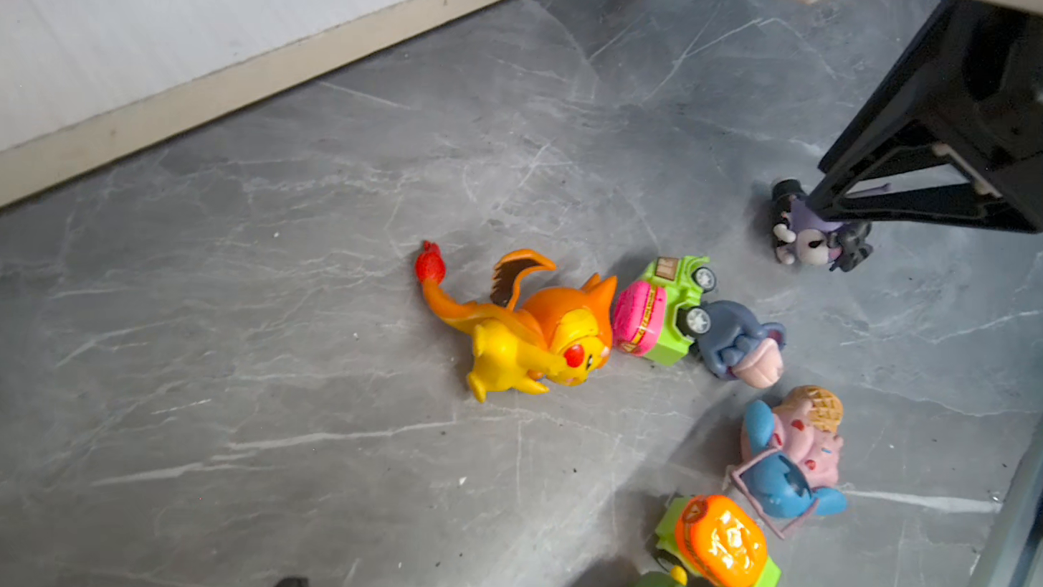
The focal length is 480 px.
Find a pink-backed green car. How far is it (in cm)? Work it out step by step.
Location: (659, 316)
Edges: (655, 361), (669, 258)
Size in the image = √((669 - 655)² + (361 - 258)²) = 104 px
Real size ≈ 4.5 cm
Distance = focal length × real size / size in the image = 480 × 4.5 / 104 = 20.8 cm
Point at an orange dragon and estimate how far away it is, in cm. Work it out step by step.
Location: (548, 340)
Edges: (443, 320), (612, 334)
Size in the image = √((612 - 443)² + (334 - 320)²) = 170 px
Real size ≈ 6.8 cm
Distance = focal length × real size / size in the image = 480 × 6.8 / 170 = 19.2 cm
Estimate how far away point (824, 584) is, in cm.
22.3
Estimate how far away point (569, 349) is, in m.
0.184
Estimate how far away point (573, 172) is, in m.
0.255
